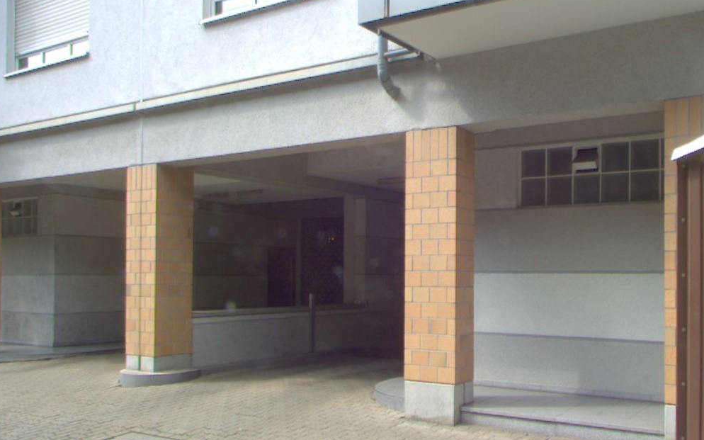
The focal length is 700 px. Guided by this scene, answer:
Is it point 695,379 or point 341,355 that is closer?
point 695,379

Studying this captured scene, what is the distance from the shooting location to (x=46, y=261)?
13.5 metres

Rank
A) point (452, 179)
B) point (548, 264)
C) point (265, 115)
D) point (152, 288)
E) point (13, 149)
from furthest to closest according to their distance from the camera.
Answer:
point (13, 149)
point (152, 288)
point (265, 115)
point (548, 264)
point (452, 179)

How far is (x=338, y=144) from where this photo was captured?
311 inches

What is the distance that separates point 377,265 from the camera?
1327 centimetres

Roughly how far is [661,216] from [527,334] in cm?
191

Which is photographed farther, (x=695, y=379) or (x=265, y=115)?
(x=265, y=115)

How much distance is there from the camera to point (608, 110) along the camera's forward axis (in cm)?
590

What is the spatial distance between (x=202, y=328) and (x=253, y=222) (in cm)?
718

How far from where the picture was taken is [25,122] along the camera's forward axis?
38.0ft

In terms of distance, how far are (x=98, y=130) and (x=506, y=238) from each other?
6005 millimetres

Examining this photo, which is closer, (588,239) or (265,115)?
(588,239)

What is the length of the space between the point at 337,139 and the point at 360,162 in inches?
138

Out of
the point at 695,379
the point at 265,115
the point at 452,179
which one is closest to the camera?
the point at 695,379

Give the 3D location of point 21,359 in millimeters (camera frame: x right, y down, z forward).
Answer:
(-5303, 2200, 12021)

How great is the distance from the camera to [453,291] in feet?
21.8

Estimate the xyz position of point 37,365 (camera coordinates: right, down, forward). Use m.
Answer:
(-4.84, 2.19, 11.49)

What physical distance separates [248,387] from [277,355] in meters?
2.49

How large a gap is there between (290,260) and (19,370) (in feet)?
26.5

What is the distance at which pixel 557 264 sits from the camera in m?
7.35

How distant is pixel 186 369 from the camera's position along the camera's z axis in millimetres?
9549

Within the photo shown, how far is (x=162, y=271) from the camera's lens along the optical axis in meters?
9.49

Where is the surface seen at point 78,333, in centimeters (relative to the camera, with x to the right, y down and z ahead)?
(-497, 203, 1352)
